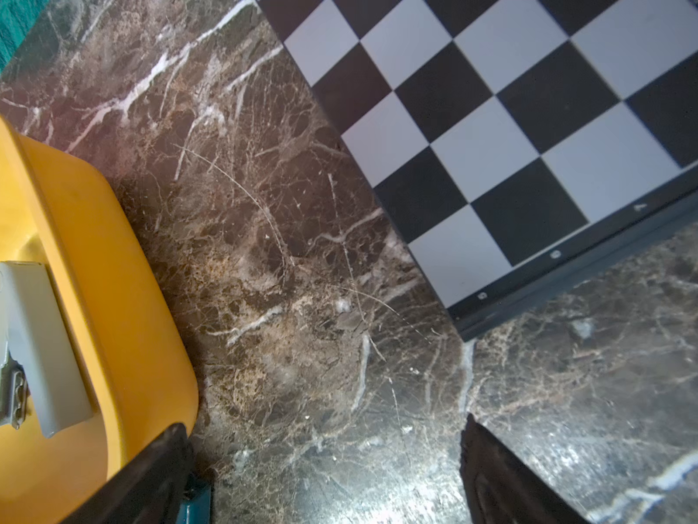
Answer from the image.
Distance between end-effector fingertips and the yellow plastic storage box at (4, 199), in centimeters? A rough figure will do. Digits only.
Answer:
30
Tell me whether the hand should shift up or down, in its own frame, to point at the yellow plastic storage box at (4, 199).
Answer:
up
